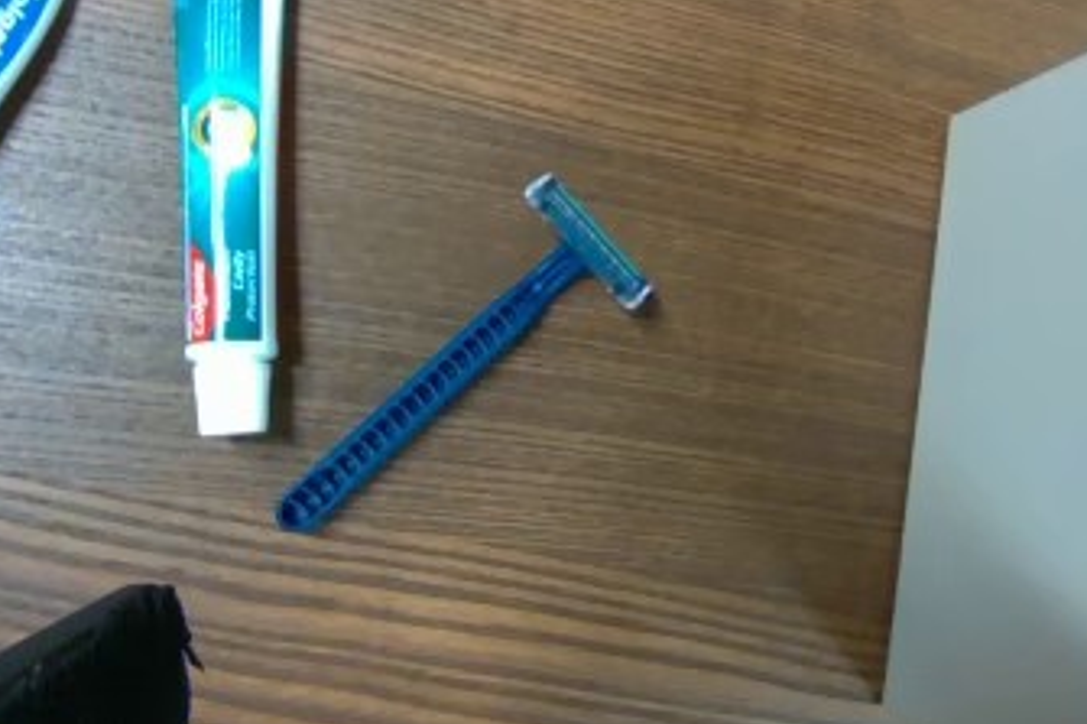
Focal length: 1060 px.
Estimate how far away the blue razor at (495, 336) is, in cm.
27.2
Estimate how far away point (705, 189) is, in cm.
31.5
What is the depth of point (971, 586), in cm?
27.7
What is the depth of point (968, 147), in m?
0.33
